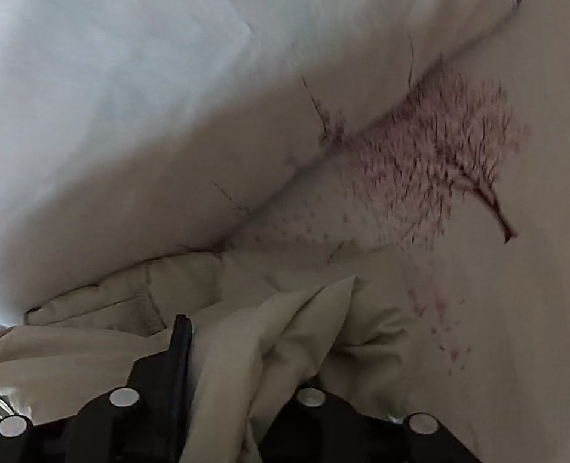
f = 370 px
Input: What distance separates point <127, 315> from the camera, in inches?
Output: 7.4
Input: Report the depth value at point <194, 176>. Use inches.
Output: 6.7
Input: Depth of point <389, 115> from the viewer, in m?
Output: 0.224
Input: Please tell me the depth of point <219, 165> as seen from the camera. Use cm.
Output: 17.0
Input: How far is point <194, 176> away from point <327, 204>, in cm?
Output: 8.7
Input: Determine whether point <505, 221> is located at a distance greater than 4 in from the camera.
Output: yes
